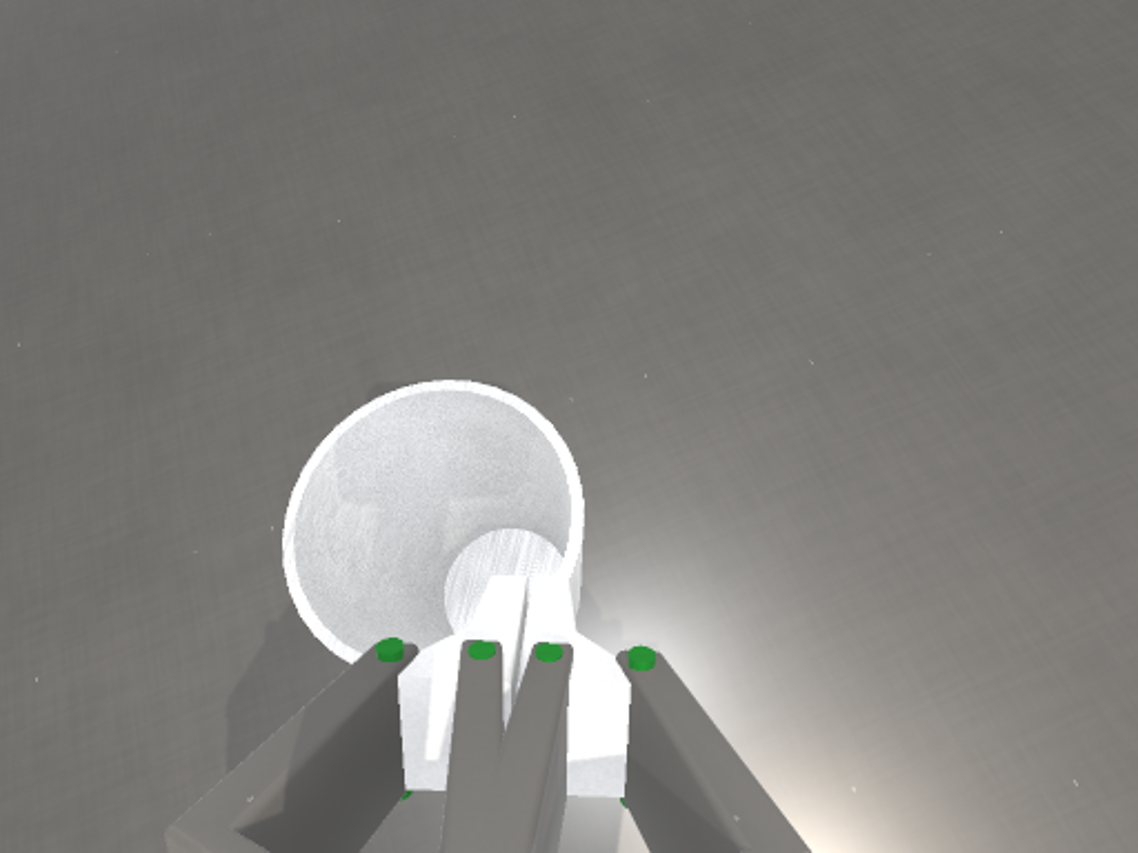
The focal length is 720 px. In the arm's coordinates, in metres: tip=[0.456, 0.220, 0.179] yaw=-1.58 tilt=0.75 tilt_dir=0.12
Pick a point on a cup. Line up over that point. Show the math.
Cup: at (427, 514)
Going straight down, the gripper lands at: (587, 675)
Offset right in the image ≈ -0.052 m
Offset up in the image ≈ 0.049 m
Image right, in the arm's axes = (cos(yaw), sin(yaw)) = (cos(-1.58), sin(-1.58)) = (-0.009, -1.000)
Image up, in the arm's axes = (-sin(yaw), cos(yaw)) = (1.000, -0.009)
Move = offset right * image right + offset up * image up = -0.052 * (-0.009, -1.000) + 0.049 * (1.000, -0.009) = (0.049, 0.052) m
Target = tip + move = (0.456, 0.220) + (0.049, 0.052) = (0.505, 0.272) m
Distance to move = sqrt(0.049^2 + 0.052^2) = 0.071 m
Lined up before the move (within 0.02 m)? 0.071 >= 0.02, so no
